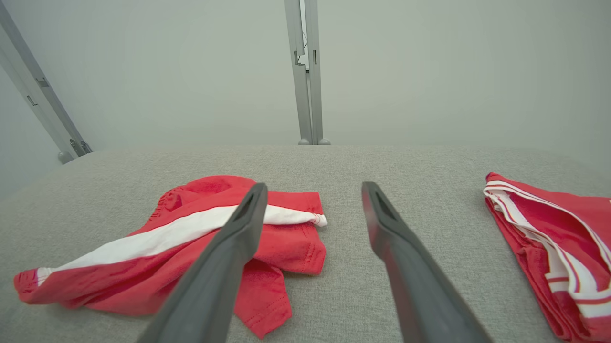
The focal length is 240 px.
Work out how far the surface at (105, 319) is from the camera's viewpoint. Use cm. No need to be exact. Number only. 21
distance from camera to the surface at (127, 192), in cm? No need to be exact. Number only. 37
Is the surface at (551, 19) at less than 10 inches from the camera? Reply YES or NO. NO
